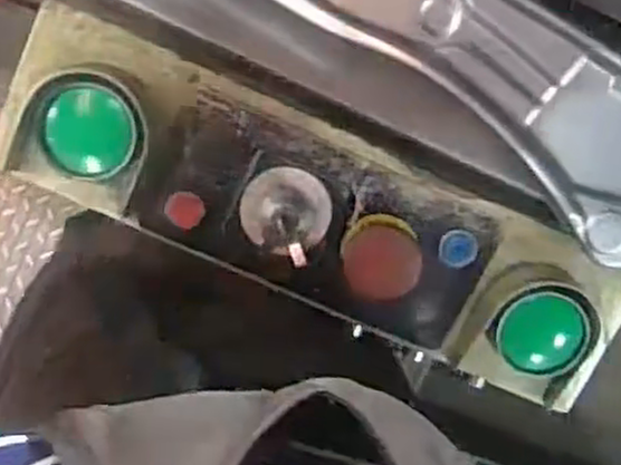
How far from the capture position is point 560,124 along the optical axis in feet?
1.81

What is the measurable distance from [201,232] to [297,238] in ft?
0.24

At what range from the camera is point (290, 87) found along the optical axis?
0.64 meters

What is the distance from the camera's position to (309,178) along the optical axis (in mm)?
628

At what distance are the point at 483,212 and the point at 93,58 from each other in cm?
31.6

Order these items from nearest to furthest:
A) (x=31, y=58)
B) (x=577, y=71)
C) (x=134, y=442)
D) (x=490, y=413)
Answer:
(x=134, y=442) < (x=577, y=71) < (x=31, y=58) < (x=490, y=413)

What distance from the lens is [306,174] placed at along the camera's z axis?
0.63m

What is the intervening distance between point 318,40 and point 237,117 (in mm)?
86

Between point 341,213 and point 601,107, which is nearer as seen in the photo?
point 601,107

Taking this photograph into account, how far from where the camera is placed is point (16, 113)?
591 mm

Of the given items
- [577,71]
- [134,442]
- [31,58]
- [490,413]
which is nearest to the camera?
[134,442]

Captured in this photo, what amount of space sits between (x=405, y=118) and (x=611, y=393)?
1.91m

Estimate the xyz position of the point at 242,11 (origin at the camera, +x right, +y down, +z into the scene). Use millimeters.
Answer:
(-51, -167, 623)

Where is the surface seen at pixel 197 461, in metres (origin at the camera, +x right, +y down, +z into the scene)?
(-0.041, 0.083, 0.303)

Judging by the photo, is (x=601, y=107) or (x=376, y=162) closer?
(x=601, y=107)

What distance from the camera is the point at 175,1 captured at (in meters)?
0.62

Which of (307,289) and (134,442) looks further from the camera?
(307,289)

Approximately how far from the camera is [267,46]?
0.63 metres

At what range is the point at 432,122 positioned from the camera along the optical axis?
63.0 centimetres

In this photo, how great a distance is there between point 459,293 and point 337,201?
0.401 feet

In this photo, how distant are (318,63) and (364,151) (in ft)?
0.25

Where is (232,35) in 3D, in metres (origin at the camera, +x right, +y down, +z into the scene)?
(-0.059, -0.151, 0.628)

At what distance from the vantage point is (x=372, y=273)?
0.63 m
